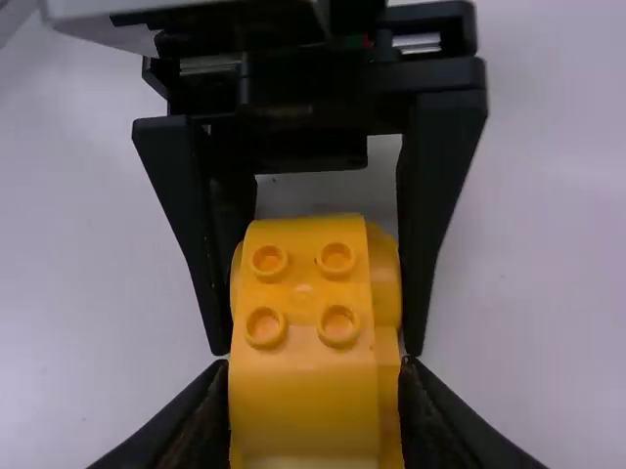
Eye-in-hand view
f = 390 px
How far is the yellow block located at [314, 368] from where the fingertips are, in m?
0.012

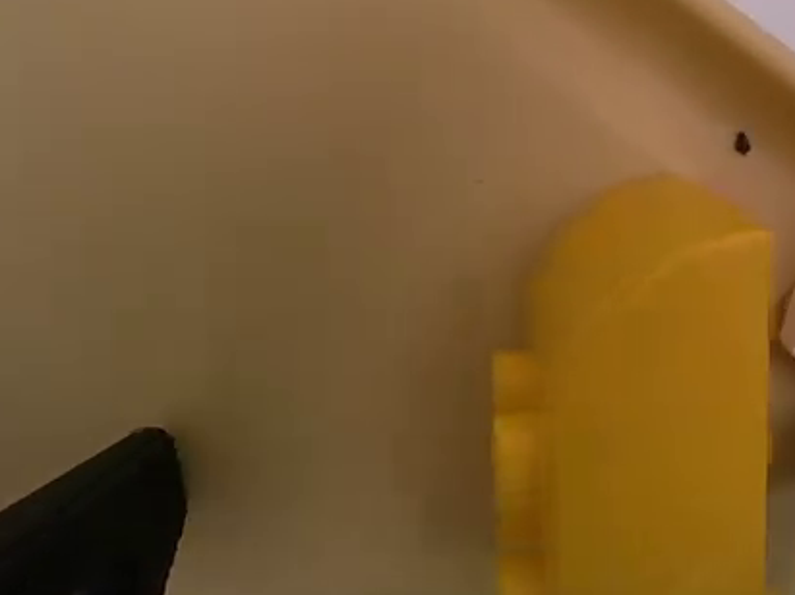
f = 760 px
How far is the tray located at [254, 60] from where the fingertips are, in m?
0.059

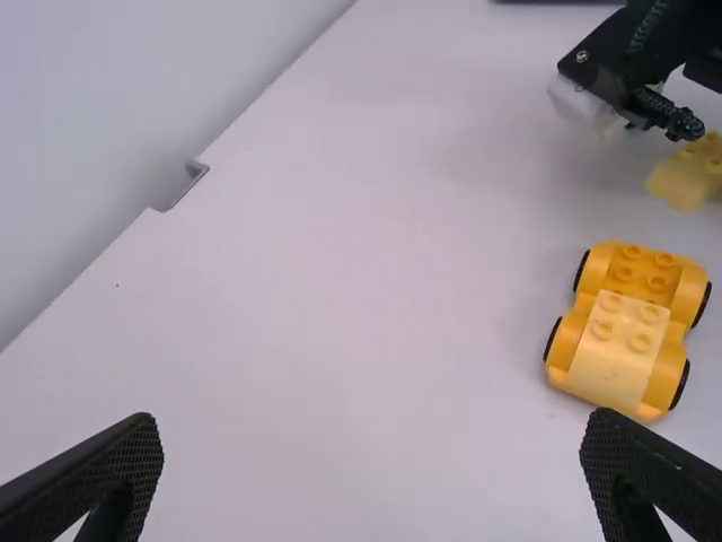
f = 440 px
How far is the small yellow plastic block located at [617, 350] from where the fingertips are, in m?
0.154

